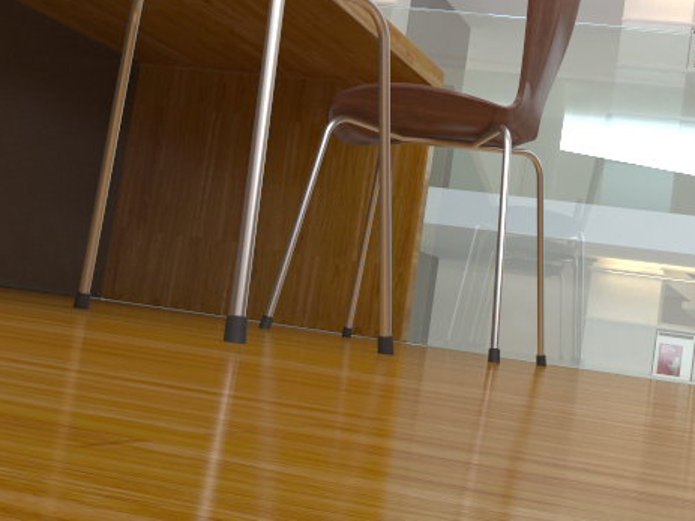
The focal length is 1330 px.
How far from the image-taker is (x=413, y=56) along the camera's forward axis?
8.89 feet

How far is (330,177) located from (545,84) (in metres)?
0.85

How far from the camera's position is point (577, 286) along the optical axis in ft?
9.58

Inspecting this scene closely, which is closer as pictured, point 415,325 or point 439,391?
point 439,391

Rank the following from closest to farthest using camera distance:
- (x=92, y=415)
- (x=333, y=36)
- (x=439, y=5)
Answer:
(x=92, y=415) → (x=333, y=36) → (x=439, y=5)

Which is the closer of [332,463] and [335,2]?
[332,463]

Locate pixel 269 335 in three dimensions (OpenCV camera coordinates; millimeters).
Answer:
(-88, 84, 1528)

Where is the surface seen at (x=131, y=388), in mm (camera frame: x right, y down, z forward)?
(-61, 36, 386)

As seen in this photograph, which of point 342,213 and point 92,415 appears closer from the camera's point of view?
point 92,415

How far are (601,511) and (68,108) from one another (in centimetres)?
272

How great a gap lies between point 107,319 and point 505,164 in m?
0.94

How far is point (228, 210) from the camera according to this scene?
9.94 ft

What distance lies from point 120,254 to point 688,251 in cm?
128

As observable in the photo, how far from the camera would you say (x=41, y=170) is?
9.17ft

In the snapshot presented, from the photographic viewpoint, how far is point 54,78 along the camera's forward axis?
2.79 meters

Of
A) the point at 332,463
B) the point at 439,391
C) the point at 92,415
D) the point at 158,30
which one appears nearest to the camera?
the point at 332,463

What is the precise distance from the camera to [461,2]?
10.8 meters

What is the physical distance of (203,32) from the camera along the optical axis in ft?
8.73

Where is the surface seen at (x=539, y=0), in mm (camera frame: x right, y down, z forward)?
(298, -402, 2029)

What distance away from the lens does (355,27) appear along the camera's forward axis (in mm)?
2412

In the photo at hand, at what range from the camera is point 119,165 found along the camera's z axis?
3.11 meters

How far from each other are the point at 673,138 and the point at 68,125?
1.32 meters

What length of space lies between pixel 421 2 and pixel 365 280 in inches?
296
